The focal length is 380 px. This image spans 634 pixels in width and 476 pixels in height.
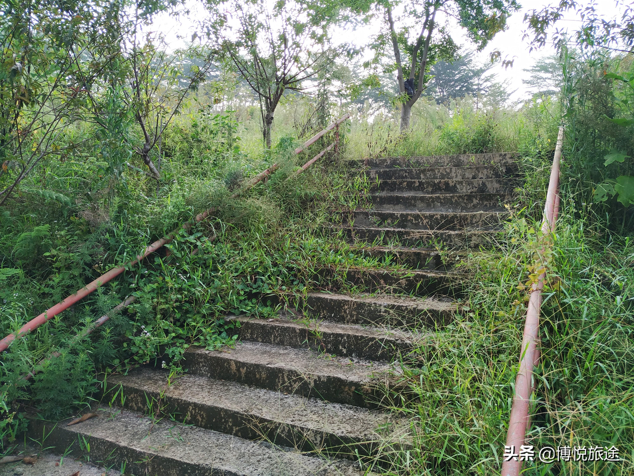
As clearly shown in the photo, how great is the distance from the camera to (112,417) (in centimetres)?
266

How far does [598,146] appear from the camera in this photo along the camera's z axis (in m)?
3.26

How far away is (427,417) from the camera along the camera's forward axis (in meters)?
2.12

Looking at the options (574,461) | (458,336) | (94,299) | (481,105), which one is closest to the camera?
(574,461)

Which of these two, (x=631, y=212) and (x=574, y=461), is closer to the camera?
(x=574, y=461)

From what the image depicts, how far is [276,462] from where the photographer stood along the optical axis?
7.13 feet

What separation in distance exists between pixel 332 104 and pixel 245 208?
10.8 ft

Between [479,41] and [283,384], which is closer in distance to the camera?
[283,384]

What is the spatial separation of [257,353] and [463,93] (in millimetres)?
27307

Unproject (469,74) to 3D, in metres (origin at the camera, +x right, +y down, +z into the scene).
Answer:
(10.41, -11.14, 26.11)

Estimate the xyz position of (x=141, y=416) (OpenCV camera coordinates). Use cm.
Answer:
(-124, 126, 269)

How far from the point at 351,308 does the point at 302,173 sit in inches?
94.0

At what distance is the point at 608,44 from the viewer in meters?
3.29

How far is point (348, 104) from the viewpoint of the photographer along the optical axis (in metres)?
7.57

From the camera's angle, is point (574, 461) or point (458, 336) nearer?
point (574, 461)

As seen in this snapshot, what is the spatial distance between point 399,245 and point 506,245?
1.07m

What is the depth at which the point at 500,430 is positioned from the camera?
1852 mm

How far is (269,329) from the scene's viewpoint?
322cm

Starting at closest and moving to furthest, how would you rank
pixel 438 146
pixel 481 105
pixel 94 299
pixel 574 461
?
pixel 574 461, pixel 94 299, pixel 438 146, pixel 481 105

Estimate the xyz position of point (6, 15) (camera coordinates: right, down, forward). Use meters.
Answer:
(-2.30, -1.65, 2.83)

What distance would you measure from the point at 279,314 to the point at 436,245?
1666mm

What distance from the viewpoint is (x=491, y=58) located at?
4.84m

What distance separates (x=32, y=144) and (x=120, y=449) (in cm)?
315
